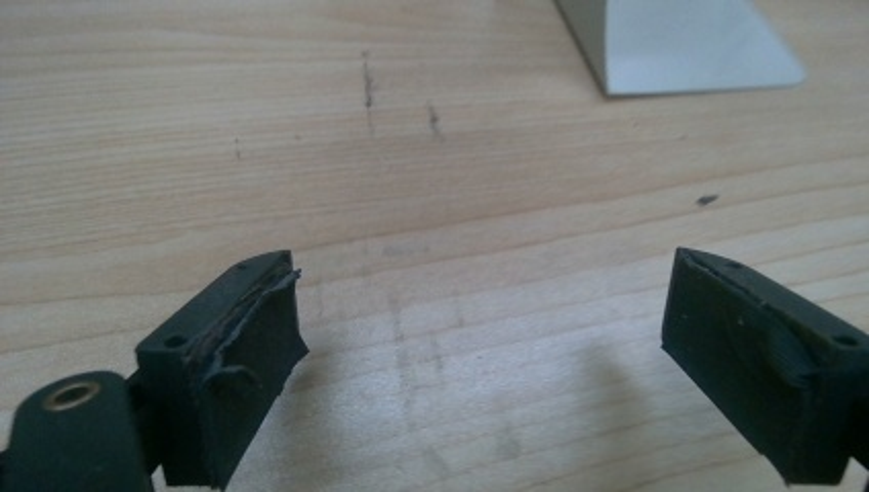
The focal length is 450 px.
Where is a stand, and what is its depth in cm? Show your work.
Position in the image: (683, 46)
Endpoints: (578, 48), (788, 48)
Size in the image = 788 − 578 = 210 px
Physical size ≈ 8.7 cm
Distance from the camera = focal length × physical size ÷ size in the image = 450 × 8.7 ÷ 210 = 18.6 cm
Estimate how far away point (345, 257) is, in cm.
12.7
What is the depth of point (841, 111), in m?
0.16
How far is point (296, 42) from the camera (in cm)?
17.2
